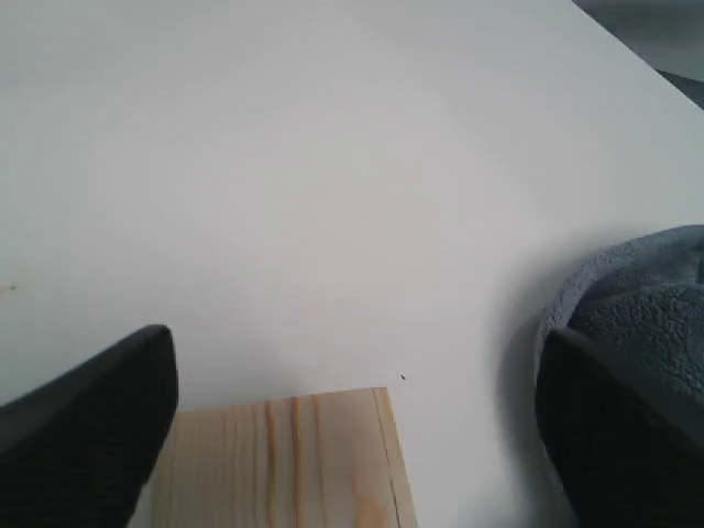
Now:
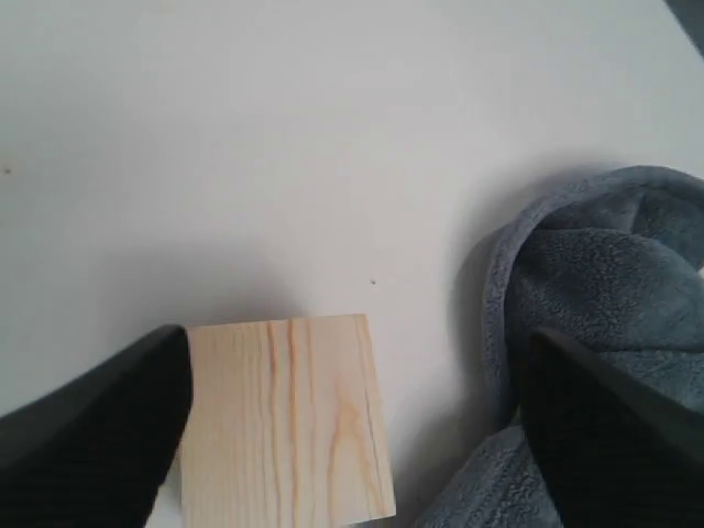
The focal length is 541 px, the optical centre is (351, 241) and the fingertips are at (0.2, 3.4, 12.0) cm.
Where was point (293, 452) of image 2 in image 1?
out of view
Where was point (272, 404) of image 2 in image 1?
[270, 506]
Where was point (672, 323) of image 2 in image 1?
out of view
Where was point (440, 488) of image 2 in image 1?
out of view
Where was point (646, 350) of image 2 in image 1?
out of view
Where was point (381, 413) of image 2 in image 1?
[414, 516]
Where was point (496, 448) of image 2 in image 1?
out of view
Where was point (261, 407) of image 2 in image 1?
[256, 512]
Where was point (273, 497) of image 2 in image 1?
out of view
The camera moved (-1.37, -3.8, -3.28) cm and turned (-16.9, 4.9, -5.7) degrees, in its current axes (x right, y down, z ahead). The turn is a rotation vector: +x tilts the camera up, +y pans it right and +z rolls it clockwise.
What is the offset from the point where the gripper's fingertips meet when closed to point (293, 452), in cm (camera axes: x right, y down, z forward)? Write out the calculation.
Same point in image 1: out of view, so can't triangulate
Depth by eye ≈ 20.8 cm
Right of the camera = (x - centre x) · depth / focal length = (293 - 351) · 20.8 / 541 = -2.2 cm
Down from the camera = (y - centre y) · depth / focal length = (452 - 241) · 20.8 / 541 = 8.1 cm
From the fingertips = (right, down, depth) - fingertips = (-2.2, 8.1, 20.8) - (0.2, 3.4, 12.0) = (-2.4, 4.7, 8.8) cm
Between the fingers? no
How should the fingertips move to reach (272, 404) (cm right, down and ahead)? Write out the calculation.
Same point in image 1: (270, 506)
Lens distortion: small
Without the rotation = (270, 506) rotated by (16.9, -4.9, 5.7) degrees = (215, 321)
Disparity in y = 321 - 404 = -83 px
Pixels from centre = 321 - 241 = 80 px
Depth = (focal length · move down - pixels from centre · move ahead) / disparity = (541 · (-3.8) - 80 · (-3.28)) / (-83) = (-2055.8 - (-262.4)) / (-83) = -1793.4 / (-83) = 21.6 cm
Right of the camera = (x - centre x) · depth / focal length = (272 - 351) · 21.6 / 541 = -3.2 cm
Down from the camera = (y - centre y) · depth / focal length = (404 - 241) · 21.6 / 541 = 6.5 cm
From the fingertips = (right, down, depth) - fingertips = (-3.2, 6.5, 21.6) - (0.2, 3.4, 12.0) = (-3.4, 3.1, 9.6) cm
Between the fingers? no
